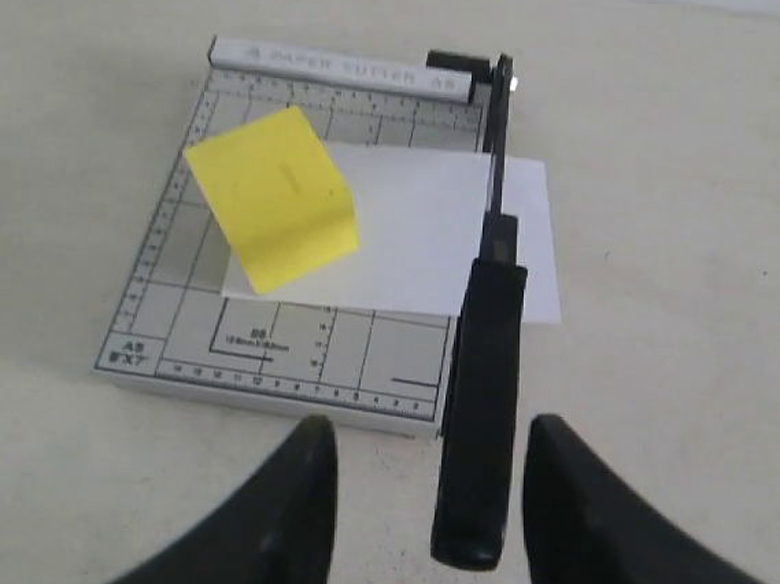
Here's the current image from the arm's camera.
The gap between the jaw tips and the paper at (x=276, y=191) is about 22.6 centimeters.
